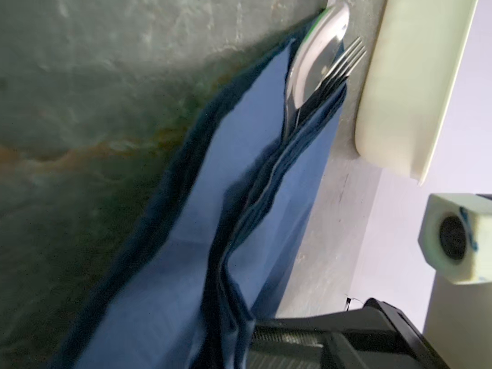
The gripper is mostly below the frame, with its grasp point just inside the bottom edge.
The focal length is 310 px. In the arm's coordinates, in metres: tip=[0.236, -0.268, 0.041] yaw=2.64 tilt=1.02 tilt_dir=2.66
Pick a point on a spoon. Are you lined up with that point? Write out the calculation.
Spoon: at (320, 39)
Spot straight below the gripper: (171, 318)
Gap right in the image ~ 0.086 m
Gap up in the image ~ 0.082 m
Image right, in the arm's axes = (cos(yaw), sin(yaw)) = (cos(2.64), sin(2.64)) = (-0.877, 0.481)
Image up, in the arm's axes = (-sin(yaw), cos(yaw)) = (-0.481, -0.877)
Move = gap right * image right + gap up * image up = 0.086 * (-0.877, 0.481) + 0.082 * (-0.481, -0.877) = (-0.115, -0.031) m
Goal = tip + move = (0.236, -0.268) + (-0.115, -0.031) = (0.121, -0.299) m
Distance to move = sqrt((-0.115)**2 + (-0.031)**2) = 0.119 m
Lined up (within 0.02 m)? 0.119 >= 0.02, so no
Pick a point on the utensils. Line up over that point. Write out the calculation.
Utensils: at (316, 69)
Spot straight below the gripper: (171, 318)
Gap right in the image ~ 0.090 m
Gap up in the image ~ 0.069 m
Image right, in the arm's axes = (cos(yaw), sin(yaw)) = (cos(2.64), sin(2.64)) = (-0.877, 0.481)
Image up, in the arm's axes = (-sin(yaw), cos(yaw)) = (-0.481, -0.877)
Move = gap right * image right + gap up * image up = 0.090 * (-0.877, 0.481) + 0.069 * (-0.481, -0.877) = (-0.112, -0.017) m
Goal = tip + move = (0.236, -0.268) + (-0.112, -0.017) = (0.124, -0.285) m
Distance to move = sqrt((-0.112)**2 + (-0.017)**2) = 0.113 m
Lined up before moving (within 0.02 m)? 0.113 >= 0.02, so no
